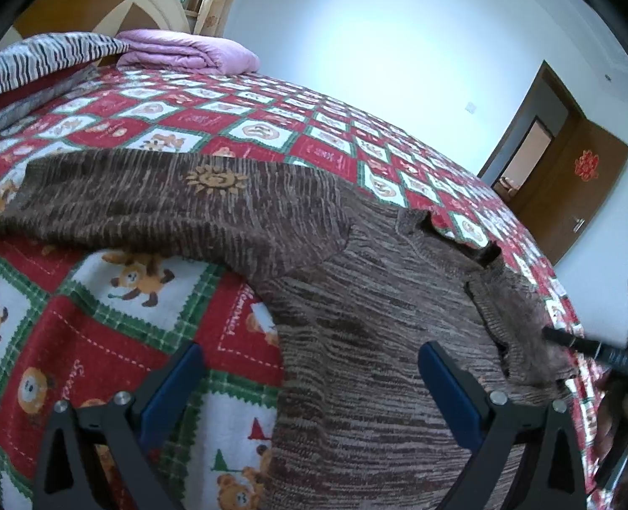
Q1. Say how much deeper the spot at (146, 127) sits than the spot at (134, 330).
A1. ~15.4 cm.

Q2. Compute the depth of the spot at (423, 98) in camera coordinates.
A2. ~166.2 cm.

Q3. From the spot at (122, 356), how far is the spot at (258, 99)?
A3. ~58.1 cm.

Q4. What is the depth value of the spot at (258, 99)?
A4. ~50.3 cm.

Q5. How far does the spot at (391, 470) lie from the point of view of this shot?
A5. ~9.0 cm.

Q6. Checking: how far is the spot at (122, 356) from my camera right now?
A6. ~8.7 cm.

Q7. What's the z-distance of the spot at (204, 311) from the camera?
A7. ~12.3 cm.

